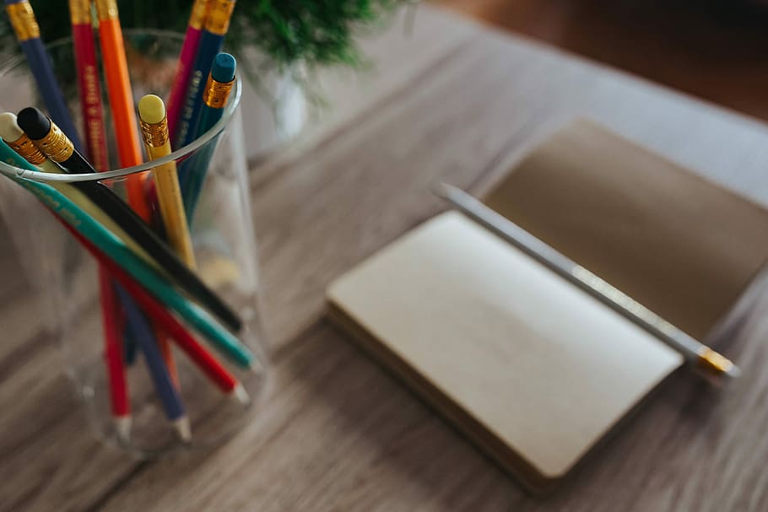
In the real world, how wide is the silver pencil @ (589, 282) in centimetres?
~0.8 cm

In the real world, how wide is the colored pencil @ (121, 212) in centimetres?
~0.6 cm

In the real world, how wide is the pencil with yellow eraser @ (165, 177) in centimetres?
~0.7 cm

Judging from the image, how far is the colored pencil @ (121, 212) from the silver pencil @ (589, 282) in centimetres?
~19.7 cm

